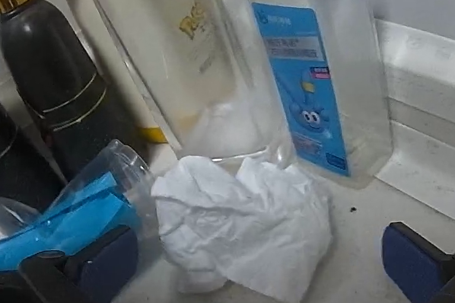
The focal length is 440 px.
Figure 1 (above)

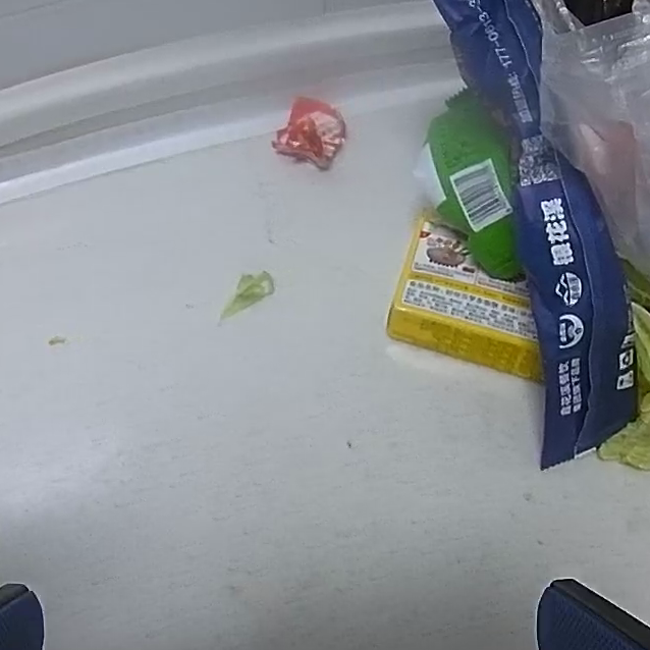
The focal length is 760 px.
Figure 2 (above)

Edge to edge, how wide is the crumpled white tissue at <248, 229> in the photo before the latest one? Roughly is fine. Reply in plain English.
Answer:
To grasp the crumpled white tissue at <248, 229> in the photo before the latest one, the gripper must open about 68 millimeters.
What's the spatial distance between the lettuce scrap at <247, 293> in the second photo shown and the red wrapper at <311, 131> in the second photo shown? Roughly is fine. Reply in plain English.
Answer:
Taking depth into account, the lettuce scrap at <247, 293> in the second photo shown and the red wrapper at <311, 131> in the second photo shown are 111 millimeters apart.
